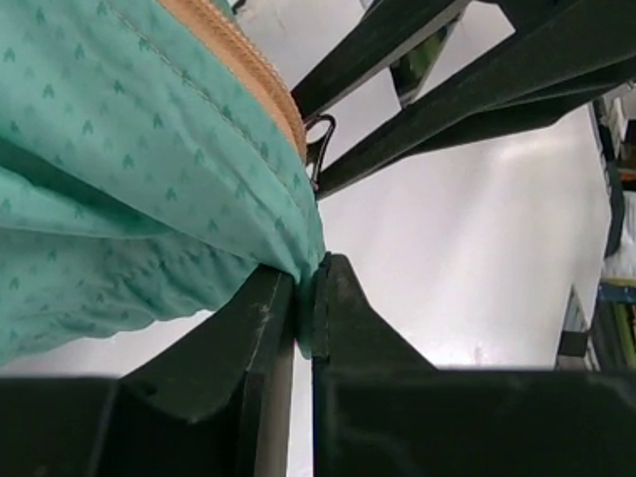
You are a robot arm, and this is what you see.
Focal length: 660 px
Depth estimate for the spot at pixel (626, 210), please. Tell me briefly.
184.4cm, roughly.
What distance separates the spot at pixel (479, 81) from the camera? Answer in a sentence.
I'd say 13.1cm.
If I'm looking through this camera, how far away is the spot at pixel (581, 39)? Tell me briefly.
Estimated at 12.1cm.
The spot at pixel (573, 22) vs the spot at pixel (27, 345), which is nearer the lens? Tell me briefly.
The spot at pixel (573, 22), it seems.
